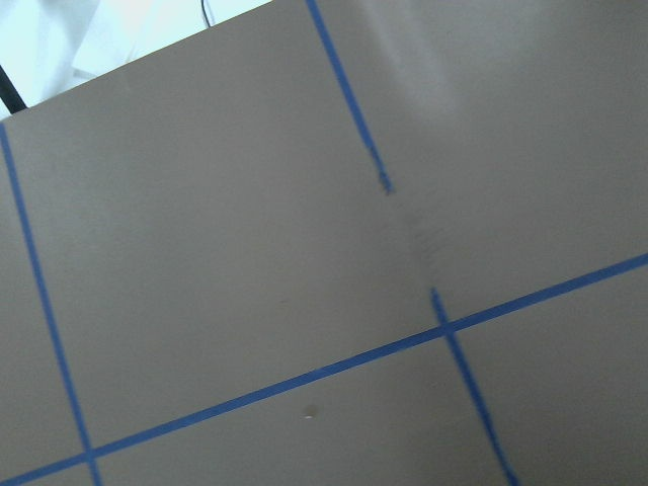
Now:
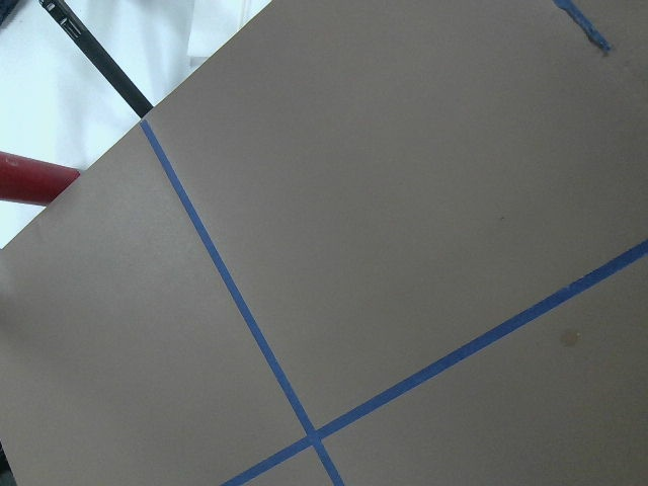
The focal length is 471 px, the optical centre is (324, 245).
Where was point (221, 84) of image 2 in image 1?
[82, 113]
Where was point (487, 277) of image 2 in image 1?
[262, 347]
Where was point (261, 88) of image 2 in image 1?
[117, 129]
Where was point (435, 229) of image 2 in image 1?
[232, 295]
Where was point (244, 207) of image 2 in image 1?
[76, 232]
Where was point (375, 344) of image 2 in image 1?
[159, 383]
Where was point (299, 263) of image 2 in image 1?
[112, 296]
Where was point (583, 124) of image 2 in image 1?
[362, 240]
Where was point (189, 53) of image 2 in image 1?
[75, 64]
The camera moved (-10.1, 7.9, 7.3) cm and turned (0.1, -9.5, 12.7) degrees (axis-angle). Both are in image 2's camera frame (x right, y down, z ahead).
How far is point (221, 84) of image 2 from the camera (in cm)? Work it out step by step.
Same point in image 1: (82, 113)
Lens distortion: small
With the camera's turn undone = (82, 113) rotated by (-0.1, 9.5, -12.7) degrees = (153, 167)
Disparity in y = 167 - 84 = 83 px
Pixels from centre = 167 - 245 = -78 px
Depth = (focal length * move down - pixels from centre * move ahead) / disparity = (471 * 7.9 - (-78) * 7.3) / 83 = (3720.9 - (-569.4)) / 83 = 4290.3 / 83 = 51.7 cm
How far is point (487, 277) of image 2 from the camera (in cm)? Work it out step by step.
Same point in image 1: (262, 347)
Lens distortion: small
With the camera's turn undone = (262, 347) rotated by (-0.1, 9.5, -12.7) degrees = (364, 350)
Disparity in x = 364 - 487 = -123 px
Pixels from centre = 364 - 324 = 40 px
Depth = (focal length * move right - pixels from centre * move ahead) / disparity = (471 * (-10.1) - 40 * 7.3) / (-123) = (-4757.1 - 292) / (-123) = -5049.1 / (-123) = 41.0 cm
